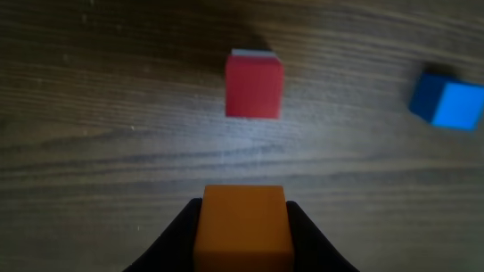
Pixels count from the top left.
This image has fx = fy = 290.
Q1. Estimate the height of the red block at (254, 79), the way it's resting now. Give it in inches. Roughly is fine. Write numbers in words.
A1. two inches

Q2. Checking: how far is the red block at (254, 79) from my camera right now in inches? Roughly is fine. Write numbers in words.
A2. five inches

